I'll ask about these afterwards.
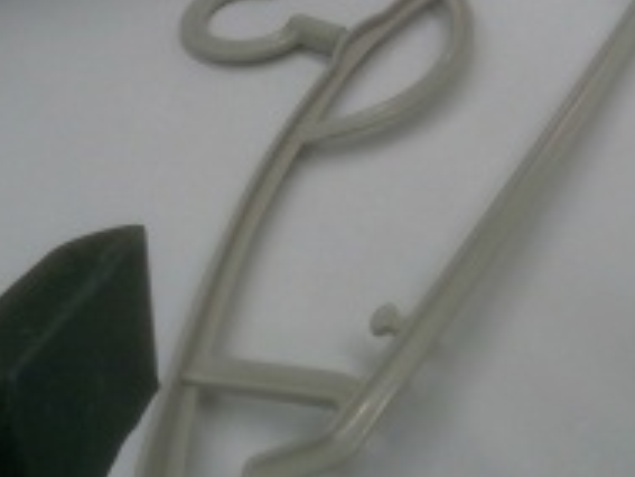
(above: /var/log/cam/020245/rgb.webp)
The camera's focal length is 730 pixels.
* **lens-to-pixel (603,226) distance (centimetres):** 25.0
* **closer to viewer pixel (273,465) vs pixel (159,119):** pixel (273,465)
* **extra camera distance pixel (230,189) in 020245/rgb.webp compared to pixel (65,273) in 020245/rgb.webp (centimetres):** 18.9
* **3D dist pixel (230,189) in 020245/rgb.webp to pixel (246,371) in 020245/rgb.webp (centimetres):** 8.2
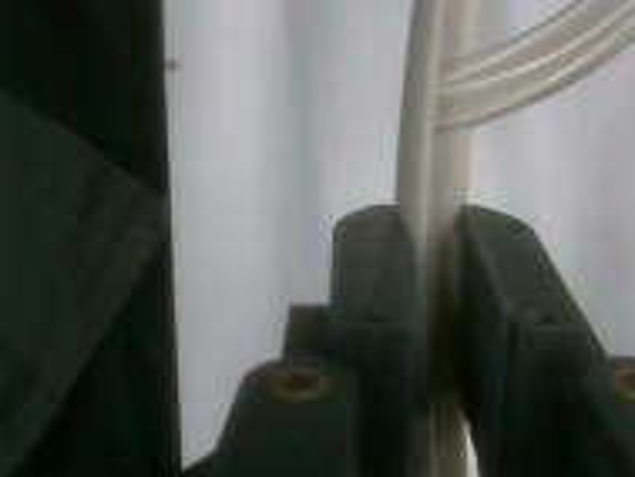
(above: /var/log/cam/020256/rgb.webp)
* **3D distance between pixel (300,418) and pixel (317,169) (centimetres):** 12.7
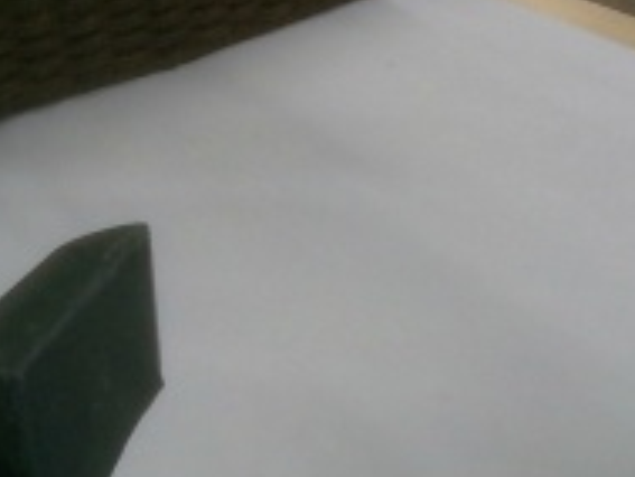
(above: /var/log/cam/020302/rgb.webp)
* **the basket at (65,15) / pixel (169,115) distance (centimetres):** 7.4
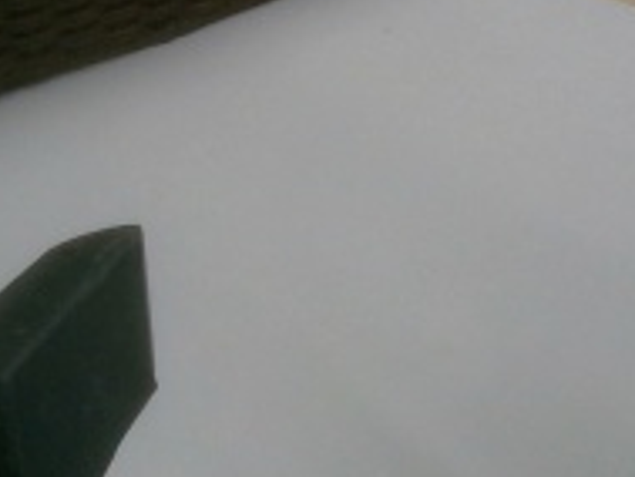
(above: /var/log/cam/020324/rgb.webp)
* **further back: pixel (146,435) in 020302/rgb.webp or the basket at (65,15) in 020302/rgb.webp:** basket at (65,15) in 020302/rgb.webp
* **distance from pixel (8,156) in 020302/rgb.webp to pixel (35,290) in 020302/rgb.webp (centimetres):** 32.0
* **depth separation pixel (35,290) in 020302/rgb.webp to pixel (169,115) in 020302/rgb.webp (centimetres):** 32.0
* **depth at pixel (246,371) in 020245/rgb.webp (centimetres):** 21.7
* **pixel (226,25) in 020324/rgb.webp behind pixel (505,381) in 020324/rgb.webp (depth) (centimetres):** 21.1
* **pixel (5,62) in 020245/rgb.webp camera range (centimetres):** 33.2
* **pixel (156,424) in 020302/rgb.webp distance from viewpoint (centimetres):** 25.3
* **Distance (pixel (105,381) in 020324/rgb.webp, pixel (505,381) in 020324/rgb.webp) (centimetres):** 18.1
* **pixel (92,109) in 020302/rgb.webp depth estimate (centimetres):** 40.7
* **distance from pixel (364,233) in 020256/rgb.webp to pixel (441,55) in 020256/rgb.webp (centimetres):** 2.5
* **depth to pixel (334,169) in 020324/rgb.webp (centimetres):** 33.6
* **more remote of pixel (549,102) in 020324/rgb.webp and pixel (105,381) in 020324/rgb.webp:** pixel (549,102) in 020324/rgb.webp
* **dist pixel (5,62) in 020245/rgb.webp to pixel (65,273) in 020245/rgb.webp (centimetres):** 28.2
